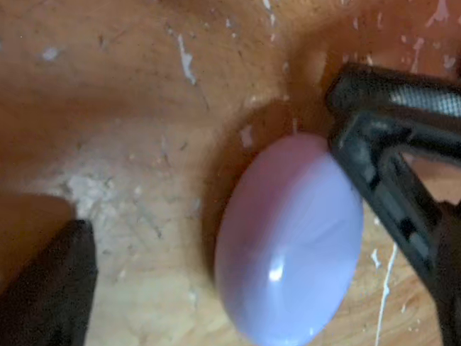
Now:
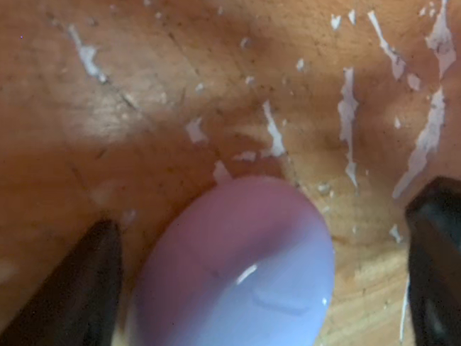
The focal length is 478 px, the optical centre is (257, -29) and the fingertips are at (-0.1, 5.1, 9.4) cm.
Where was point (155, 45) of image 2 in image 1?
[229, 59]
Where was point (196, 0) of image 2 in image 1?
[258, 27]
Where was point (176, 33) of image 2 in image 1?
[243, 52]
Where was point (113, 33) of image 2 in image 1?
[204, 46]
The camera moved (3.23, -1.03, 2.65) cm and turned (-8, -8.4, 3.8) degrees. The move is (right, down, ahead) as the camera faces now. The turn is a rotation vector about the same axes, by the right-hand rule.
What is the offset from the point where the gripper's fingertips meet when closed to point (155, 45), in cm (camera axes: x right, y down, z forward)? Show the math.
Same point in image 1: (229, 59)
Lens distortion: small
With the camera's turn undone = (229, 59) rotated by (8, 8.4, -3.8) degrees = (303, -9)
Parallax in x = 303 - 155 = 148 px
Pixels from centre = 303 - 257 = 46 px
Depth = (focal length * move right - pixels from centre * move ahead) / parallax = (478 * 3.23 - 46 * 2.65) / 148 = (1543.94 - 121.9) / 148 = 1422.04 / 148 = 9.6 cm
Right of the camera = (x - centre x) * depth / focal length = (155 - 257) * 9.6 / 478 = -2.0 cm
Down from the camera = (y - centre y) * depth / focal length = (45 - (-29)) * 9.6 / 478 = 1.5 cm
From the fingertips = (right, down, depth) - fingertips = (-2.0, 1.5, 9.6) - (-0.1, 5.1, 9.4) = (-1.9, -3.6, 0.2) cm
Would closing now pinch that exact spot? no
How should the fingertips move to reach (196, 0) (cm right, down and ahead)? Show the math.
Same point in image 1: (258, 27)
Lens distortion: small
With the camera's turn undone = (258, 27) rotated by (8, 8.4, -3.8) degrees = (330, -42)
Parallax in x = 330 - 196 = 134 px
Pixels from centre = 330 - 257 = 73 px
Depth = (focal length * move right - pixels from centre * move ahead) / parallax = (478 * 3.23 - 73 * 2.65) / 134 = (1543.94 - 193.45) / 134 = 1350.49 / 134 = 10.1 cm
Right of the camera = (x - centre x) * depth / focal length = (196 - 257) * 10.1 / 478 = -1.3 cm
Down from the camera = (y - centre y) * depth / focal length = (0 - (-29)) * 10.1 / 478 = 0.6 cm
From the fingertips = (right, down, depth) - fingertips = (-1.3, 0.6, 10.1) - (-0.1, 5.1, 9.4) = (-1.2, -4.5, 0.7) cm
Would closing now pinch that exact spot? no
